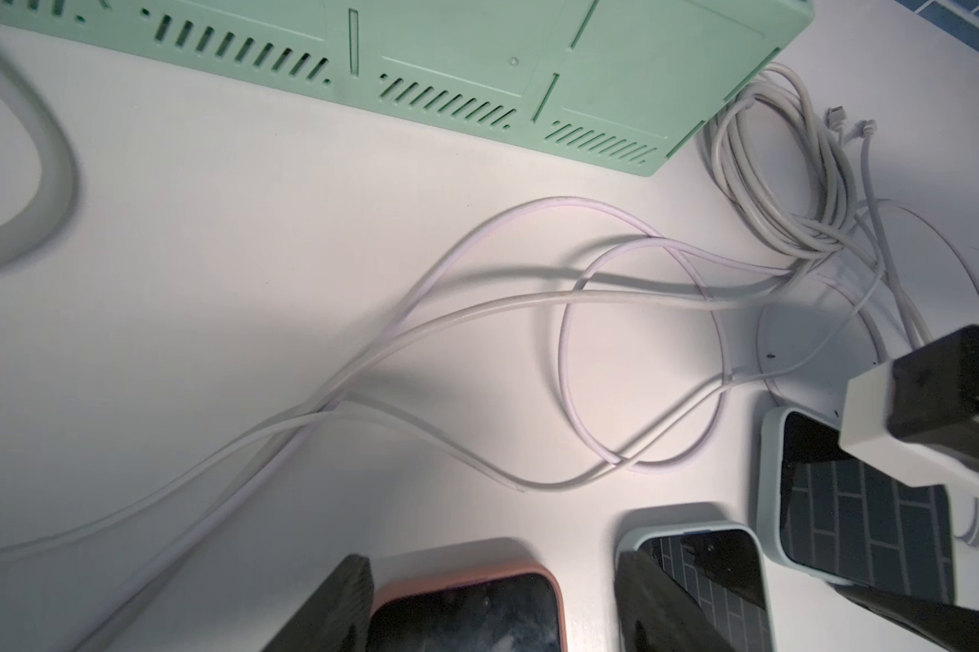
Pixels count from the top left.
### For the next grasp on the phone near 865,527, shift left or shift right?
Confirmed: right.

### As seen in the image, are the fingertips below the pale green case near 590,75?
Yes.

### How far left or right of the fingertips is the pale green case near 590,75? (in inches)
About 1.6 inches right.

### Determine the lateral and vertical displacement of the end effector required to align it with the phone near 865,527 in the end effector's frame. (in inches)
Shift 6.7 inches right and 2.4 inches down.

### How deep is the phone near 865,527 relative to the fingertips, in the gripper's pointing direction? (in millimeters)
Roughly 55 millimeters.

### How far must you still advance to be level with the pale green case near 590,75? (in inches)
Still 4.9 inches.

